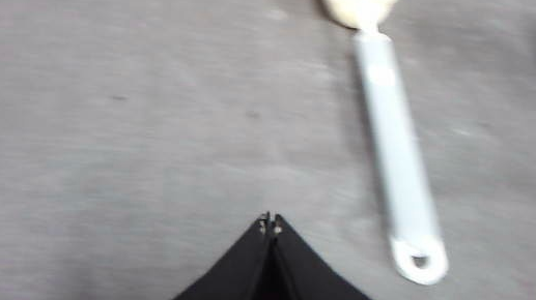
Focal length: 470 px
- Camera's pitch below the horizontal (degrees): 47°
